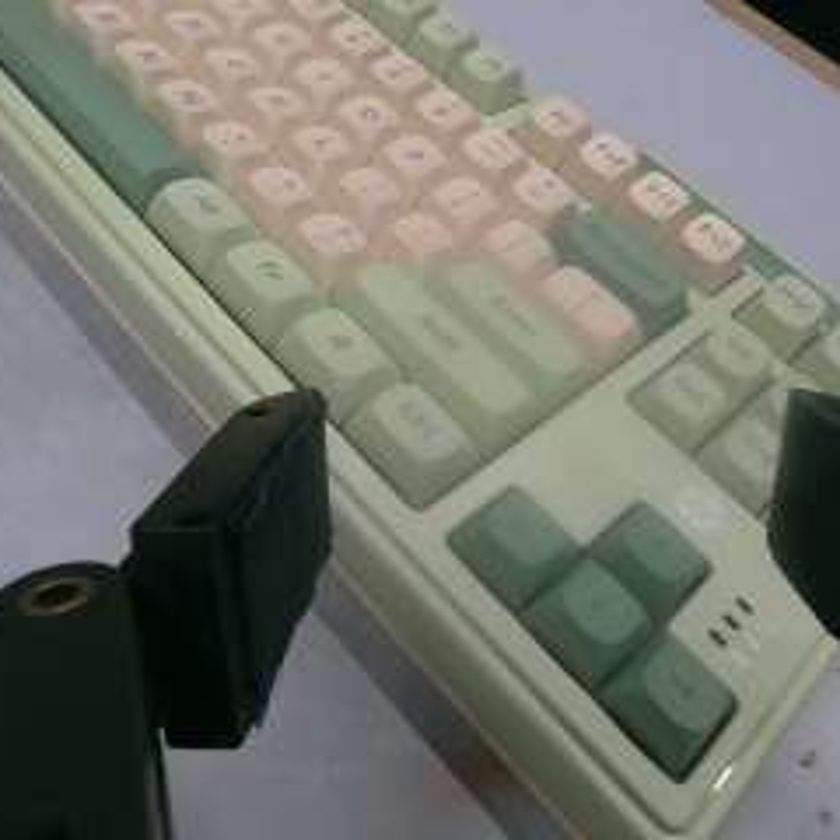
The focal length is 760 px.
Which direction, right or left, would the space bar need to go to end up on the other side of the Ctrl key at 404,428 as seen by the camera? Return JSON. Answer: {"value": "right"}
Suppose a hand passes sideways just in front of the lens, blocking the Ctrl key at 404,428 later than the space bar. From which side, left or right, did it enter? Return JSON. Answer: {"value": "left"}
